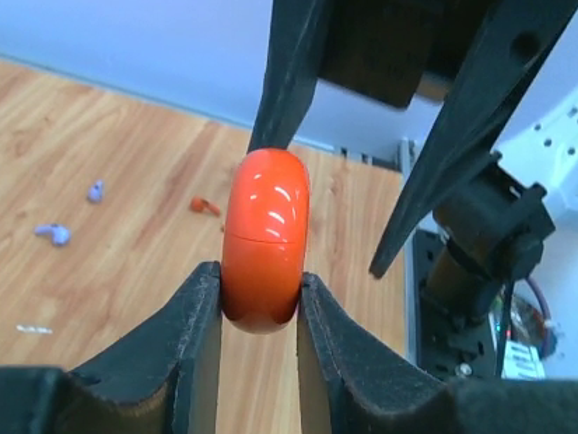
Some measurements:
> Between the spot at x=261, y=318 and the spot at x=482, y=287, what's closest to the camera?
spot at x=261, y=318
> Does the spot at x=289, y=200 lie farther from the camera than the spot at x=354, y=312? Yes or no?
no
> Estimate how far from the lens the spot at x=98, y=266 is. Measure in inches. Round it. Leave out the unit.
18
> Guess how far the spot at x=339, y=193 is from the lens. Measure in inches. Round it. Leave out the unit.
25
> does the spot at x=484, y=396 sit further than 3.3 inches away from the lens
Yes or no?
no
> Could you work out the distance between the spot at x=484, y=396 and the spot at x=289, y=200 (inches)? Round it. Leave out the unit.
4
